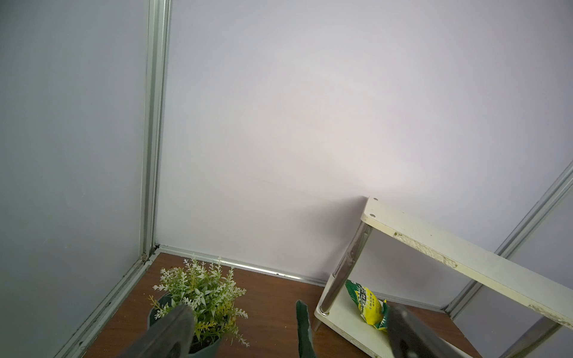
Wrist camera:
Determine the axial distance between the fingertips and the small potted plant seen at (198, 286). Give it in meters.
0.180
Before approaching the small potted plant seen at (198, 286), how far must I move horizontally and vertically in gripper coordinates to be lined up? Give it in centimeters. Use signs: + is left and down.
15.3, 20.3
